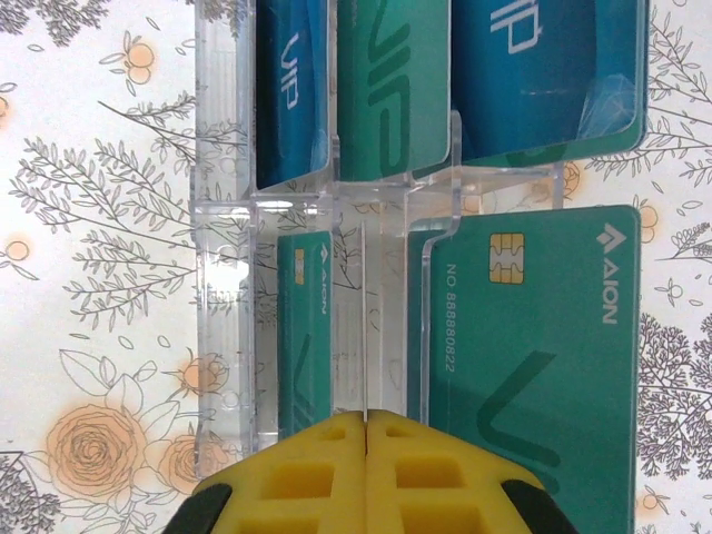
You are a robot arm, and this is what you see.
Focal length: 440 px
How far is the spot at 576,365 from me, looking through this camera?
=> 84 millimeters.
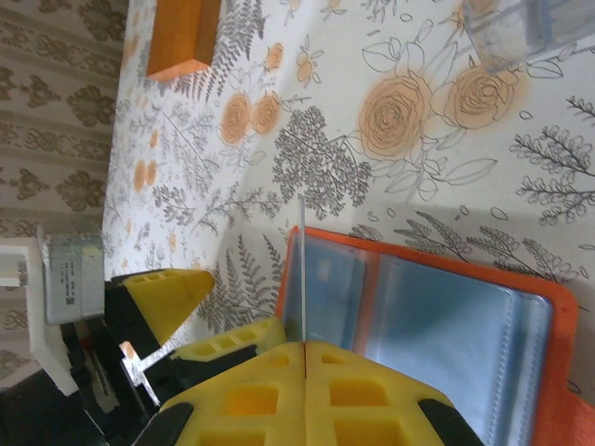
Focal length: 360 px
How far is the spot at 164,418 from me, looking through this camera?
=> 59 millimeters.
